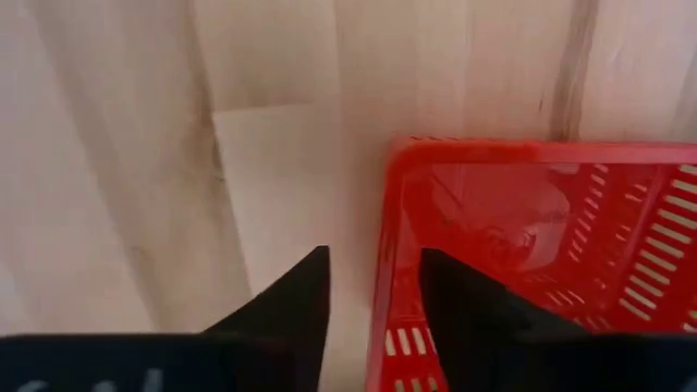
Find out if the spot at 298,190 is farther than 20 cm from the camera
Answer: no
